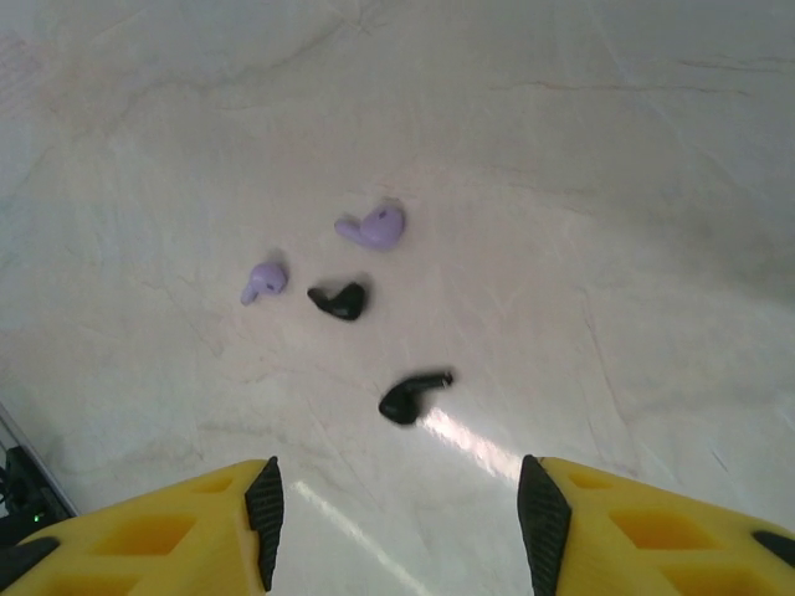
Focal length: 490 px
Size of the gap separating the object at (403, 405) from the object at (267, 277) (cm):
7.4
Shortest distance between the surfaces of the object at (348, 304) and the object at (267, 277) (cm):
1.9
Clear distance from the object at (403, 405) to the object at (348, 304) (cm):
3.1
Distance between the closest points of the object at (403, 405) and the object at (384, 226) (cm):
5.0
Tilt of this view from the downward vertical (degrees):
35
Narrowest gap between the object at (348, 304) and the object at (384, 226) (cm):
1.6
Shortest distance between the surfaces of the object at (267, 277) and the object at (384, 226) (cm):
4.1
